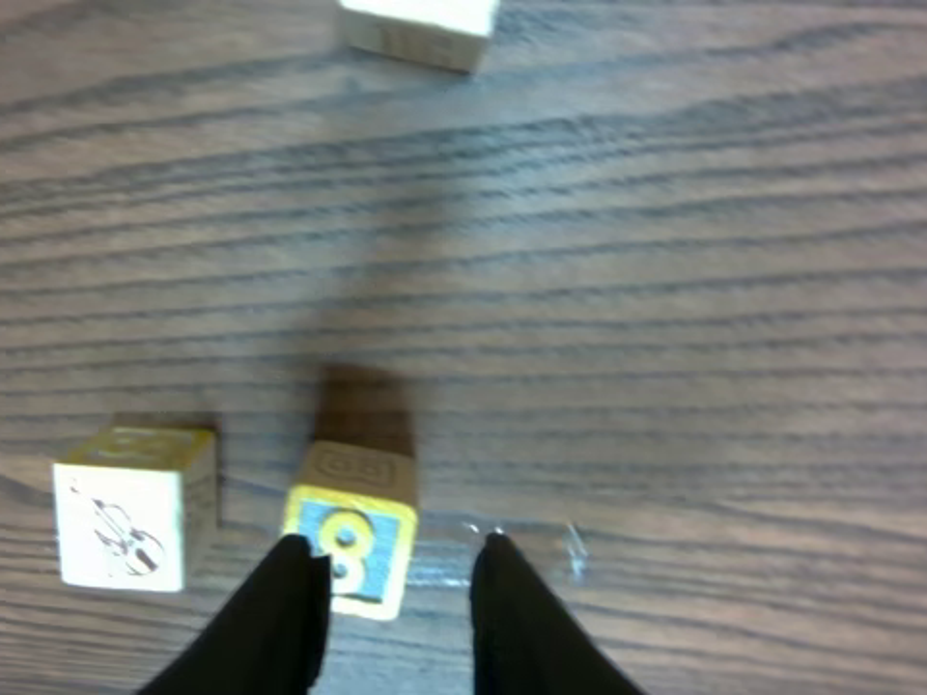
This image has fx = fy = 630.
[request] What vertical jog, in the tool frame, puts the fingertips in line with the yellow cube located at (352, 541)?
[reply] down by 2.9 centimetres
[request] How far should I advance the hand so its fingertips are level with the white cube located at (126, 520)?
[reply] about 4.1 centimetres
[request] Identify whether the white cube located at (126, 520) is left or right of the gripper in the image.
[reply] left
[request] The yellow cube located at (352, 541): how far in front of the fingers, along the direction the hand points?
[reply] about 3.7 centimetres
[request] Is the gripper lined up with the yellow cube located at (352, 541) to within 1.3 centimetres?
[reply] no
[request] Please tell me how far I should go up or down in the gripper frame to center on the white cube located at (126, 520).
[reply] down by 2.6 centimetres
